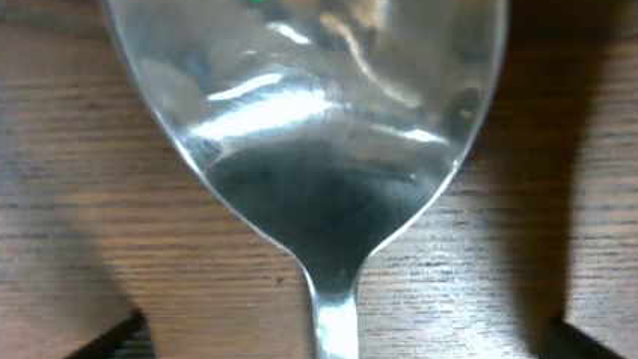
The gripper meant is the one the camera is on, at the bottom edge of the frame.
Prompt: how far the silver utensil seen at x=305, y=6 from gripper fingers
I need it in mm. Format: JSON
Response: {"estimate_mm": 65}

